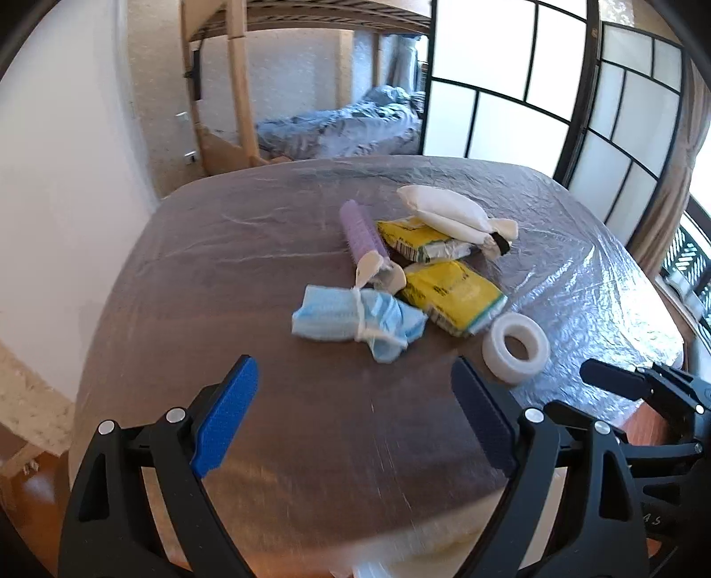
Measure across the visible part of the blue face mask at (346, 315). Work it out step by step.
True size: about 7.1 cm
Edges: (303, 301), (416, 338)
Size in pixels = sqrt((416 - 303)^2 + (338 - 301)^2) = 119 px
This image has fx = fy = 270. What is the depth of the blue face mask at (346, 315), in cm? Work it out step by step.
Depth = focal length * true size / size in pixels = 270 * 7.1 / 119 = 16.1 cm
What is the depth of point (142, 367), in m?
0.153
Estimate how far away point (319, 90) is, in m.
2.280
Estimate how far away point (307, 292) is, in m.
0.168
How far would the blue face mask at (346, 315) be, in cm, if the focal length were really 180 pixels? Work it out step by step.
Depth = focal length * true size / size in pixels = 180 * 7.1 / 119 = 10.7 cm
